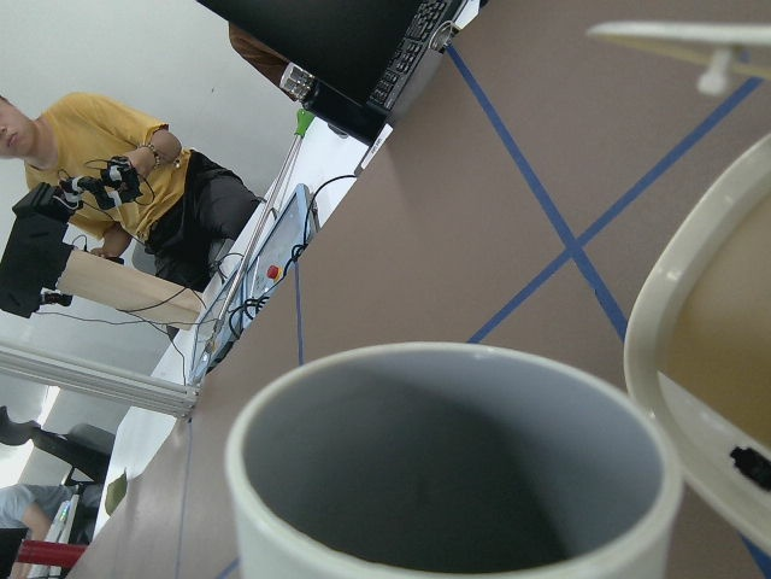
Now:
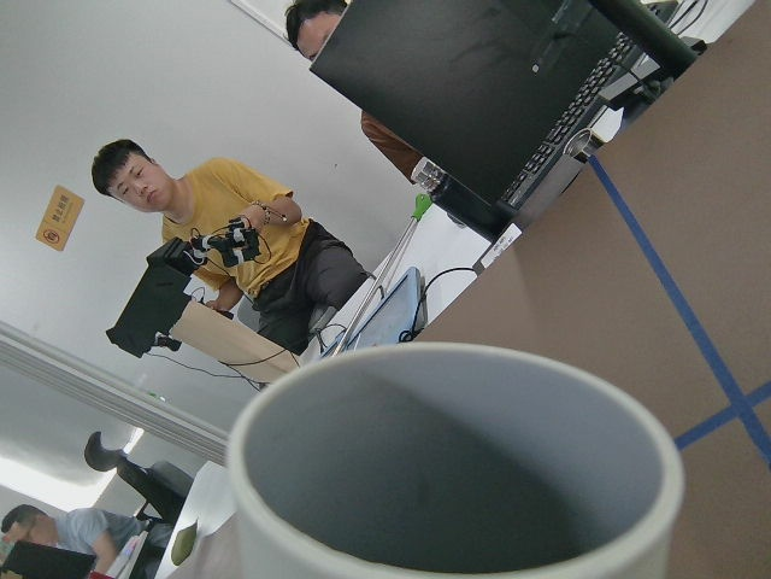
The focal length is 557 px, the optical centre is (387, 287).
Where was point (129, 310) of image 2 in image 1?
[5, 269]
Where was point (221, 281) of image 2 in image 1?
[104, 227]
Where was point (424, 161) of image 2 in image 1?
[291, 66]
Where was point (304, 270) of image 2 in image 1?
[193, 205]
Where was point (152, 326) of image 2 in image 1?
[35, 282]
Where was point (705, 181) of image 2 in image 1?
[542, 55]
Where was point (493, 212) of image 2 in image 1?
[365, 114]
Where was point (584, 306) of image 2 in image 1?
[450, 189]
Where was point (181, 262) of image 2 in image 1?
[53, 209]
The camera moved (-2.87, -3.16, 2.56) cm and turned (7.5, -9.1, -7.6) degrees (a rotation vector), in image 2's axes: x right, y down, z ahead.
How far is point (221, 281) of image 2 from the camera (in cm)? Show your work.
Same point in image 1: (104, 227)
Lens distortion: small
With the camera's turn undone = (104, 227) rotated by (-7.5, 9.1, 7.6) degrees = (214, 273)
Shift in y = 273 - 281 = -8 px, too small to triangulate
Depth ≈ 215.6 cm
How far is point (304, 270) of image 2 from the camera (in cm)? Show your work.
Same point in image 1: (193, 205)
Lens distortion: small
With the camera's turn undone = (193, 205) rotated by (-7.5, 9.1, 7.6) degrees = (296, 262)
Shift in x = 296 - 304 = -8 px, too small to triangulate
Depth ≈ 203.4 cm
